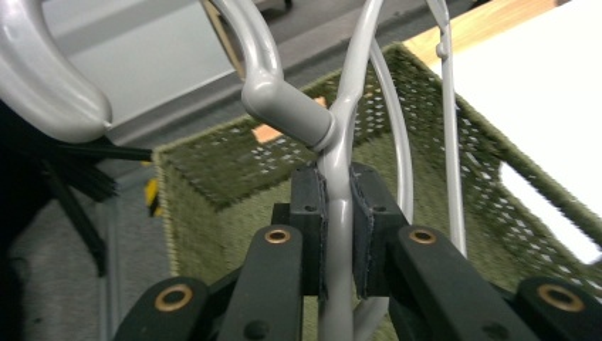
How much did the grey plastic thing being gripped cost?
I can't tell its price from a photo.
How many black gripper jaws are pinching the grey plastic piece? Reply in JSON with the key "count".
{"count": 2}
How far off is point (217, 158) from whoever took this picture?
about 0.316 m
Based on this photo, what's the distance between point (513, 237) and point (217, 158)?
about 0.279 m
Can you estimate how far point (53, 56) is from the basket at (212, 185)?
about 0.212 m
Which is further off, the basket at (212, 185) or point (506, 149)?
the basket at (212, 185)
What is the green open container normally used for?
Holding and storing things
